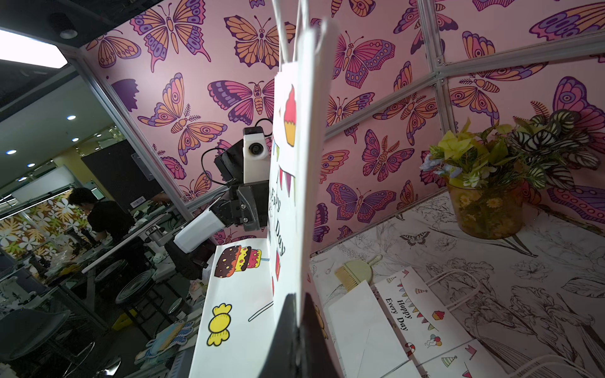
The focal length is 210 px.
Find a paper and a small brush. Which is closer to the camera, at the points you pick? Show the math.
Paper: at (372, 353), depth ≈ 47.8 cm
Small brush: at (354, 272), depth ≈ 70.3 cm
Comparison: 47.8 < 70.3
Closer to the camera: paper
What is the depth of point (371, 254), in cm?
73.7
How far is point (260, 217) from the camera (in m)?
0.32
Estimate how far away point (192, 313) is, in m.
0.88
